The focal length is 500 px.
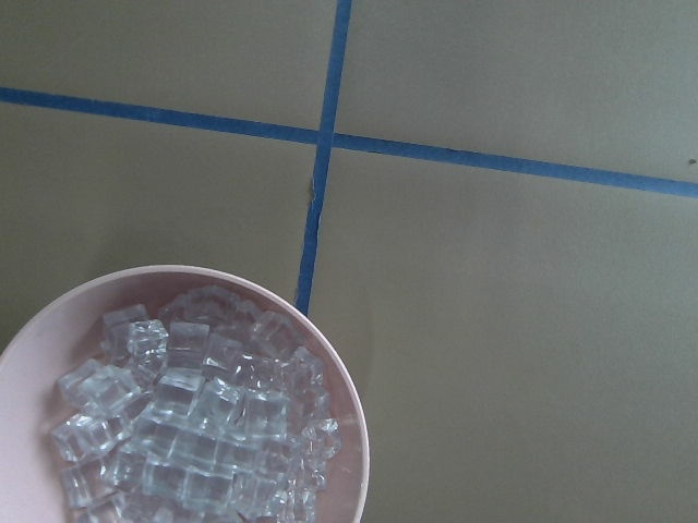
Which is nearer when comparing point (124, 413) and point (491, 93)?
point (124, 413)

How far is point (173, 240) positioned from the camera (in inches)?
13.87

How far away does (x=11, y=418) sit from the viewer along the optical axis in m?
0.273

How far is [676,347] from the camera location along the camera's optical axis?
14.21 inches

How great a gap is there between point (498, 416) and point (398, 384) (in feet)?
0.247

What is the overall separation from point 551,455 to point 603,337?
0.304ft

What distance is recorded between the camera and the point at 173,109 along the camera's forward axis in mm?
352

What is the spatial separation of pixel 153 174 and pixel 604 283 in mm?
328

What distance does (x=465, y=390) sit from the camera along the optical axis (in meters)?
0.357

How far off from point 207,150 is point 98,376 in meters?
0.163

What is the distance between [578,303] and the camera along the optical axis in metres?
0.359

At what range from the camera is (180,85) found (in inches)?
13.86

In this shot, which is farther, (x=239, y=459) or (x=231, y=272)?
(x=231, y=272)

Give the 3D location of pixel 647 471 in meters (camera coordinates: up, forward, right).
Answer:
(-0.152, 0.360, 0.213)

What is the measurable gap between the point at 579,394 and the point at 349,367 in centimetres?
16.5

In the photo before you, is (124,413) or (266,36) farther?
(266,36)

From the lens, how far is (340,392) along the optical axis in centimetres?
29.6

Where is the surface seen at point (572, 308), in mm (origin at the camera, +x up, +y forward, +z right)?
(-35, 359, 158)

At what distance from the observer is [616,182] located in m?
0.359

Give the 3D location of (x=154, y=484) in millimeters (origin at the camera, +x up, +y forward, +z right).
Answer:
(-132, 294, -115)

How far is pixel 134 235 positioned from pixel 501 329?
0.872 ft
